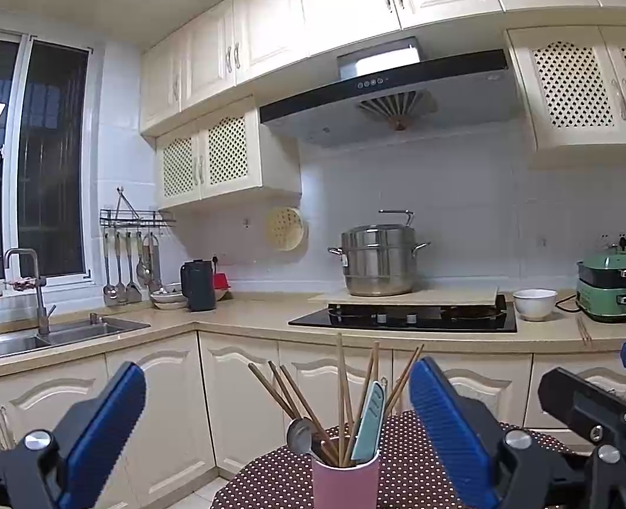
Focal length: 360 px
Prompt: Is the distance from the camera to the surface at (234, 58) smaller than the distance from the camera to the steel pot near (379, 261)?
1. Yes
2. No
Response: 2

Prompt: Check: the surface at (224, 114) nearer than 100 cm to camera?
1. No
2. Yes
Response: 1

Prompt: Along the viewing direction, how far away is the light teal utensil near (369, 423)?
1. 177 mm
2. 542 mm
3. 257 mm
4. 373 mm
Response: 4

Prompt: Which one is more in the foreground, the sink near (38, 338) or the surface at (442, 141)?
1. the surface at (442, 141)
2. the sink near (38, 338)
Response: 2

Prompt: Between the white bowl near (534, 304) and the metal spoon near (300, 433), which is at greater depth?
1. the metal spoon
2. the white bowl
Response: 2

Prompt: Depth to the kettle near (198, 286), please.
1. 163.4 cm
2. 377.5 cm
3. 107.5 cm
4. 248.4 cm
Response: 1

